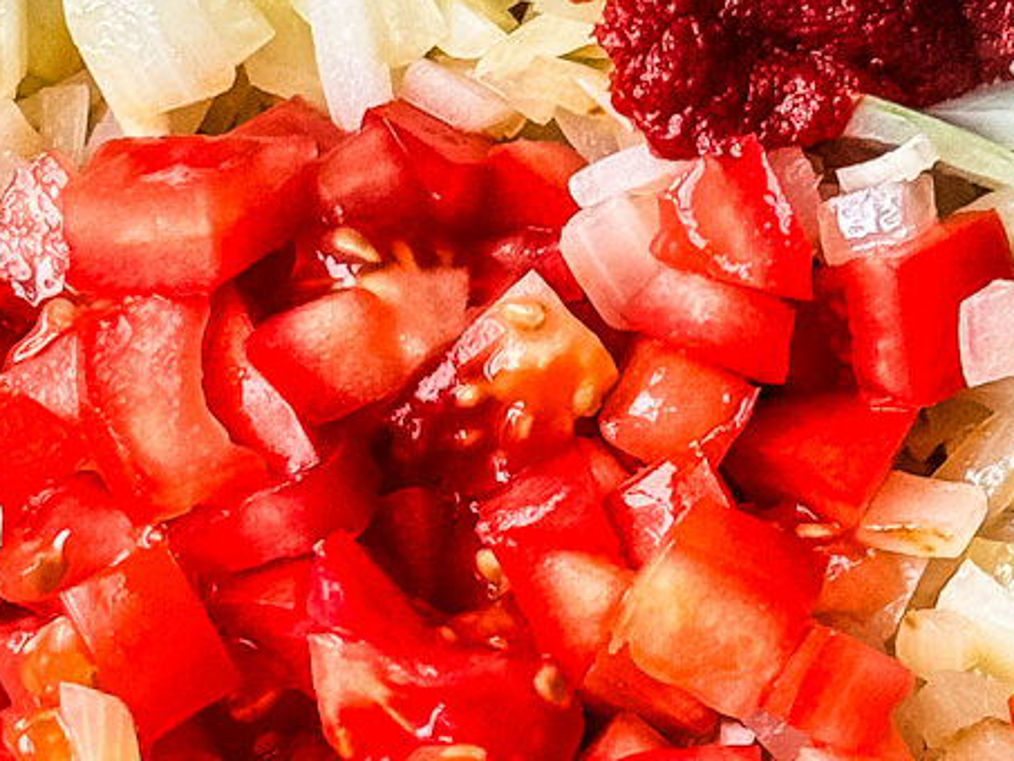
What is the true length of the diced tomato @ column 184, row 211, not its size in pixels? Use inches. 0.9 in
How far away does the diced tomato @ column 184, row 211 sit from the point where this was shot? Use inches. 13.2 in
